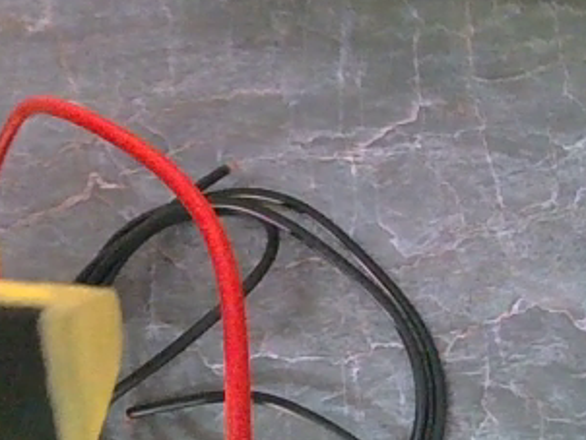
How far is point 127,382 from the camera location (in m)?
0.216

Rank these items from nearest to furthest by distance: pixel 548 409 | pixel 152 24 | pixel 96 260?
pixel 548 409 → pixel 96 260 → pixel 152 24

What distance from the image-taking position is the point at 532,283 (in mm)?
188

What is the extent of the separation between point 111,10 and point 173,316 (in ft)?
0.354

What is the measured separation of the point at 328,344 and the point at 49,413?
89 millimetres

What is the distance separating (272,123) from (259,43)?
26 millimetres

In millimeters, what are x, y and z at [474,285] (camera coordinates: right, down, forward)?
(45, 17, 193)

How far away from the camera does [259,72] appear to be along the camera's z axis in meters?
0.228

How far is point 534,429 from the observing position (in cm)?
18.1

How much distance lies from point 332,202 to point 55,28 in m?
0.124

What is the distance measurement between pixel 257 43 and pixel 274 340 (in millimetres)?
90

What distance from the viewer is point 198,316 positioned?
219 millimetres

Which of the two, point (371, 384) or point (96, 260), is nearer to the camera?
point (371, 384)

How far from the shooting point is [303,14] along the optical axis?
0.227m

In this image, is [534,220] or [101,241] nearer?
[534,220]

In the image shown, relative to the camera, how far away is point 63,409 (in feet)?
0.436

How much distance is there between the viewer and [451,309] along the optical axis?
0.636 ft

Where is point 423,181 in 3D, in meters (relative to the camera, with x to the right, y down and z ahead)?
(0.034, -0.010, 0.203)

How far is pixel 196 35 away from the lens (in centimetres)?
23.9

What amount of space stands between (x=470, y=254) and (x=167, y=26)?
122 millimetres

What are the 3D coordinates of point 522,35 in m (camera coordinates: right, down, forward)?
(0.060, -0.048, 0.202)

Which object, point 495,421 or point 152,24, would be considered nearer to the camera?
point 495,421

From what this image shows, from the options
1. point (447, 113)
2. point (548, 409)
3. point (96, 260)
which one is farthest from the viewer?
point (96, 260)
